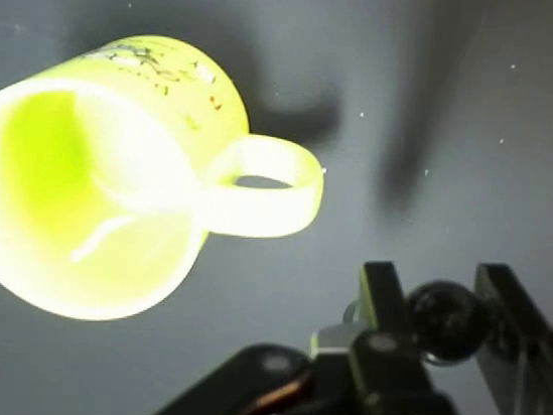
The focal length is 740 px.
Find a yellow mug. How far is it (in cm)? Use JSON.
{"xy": [105, 151], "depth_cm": 33.0}
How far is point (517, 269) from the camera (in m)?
0.341
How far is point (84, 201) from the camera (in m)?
0.321
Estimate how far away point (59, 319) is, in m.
0.378
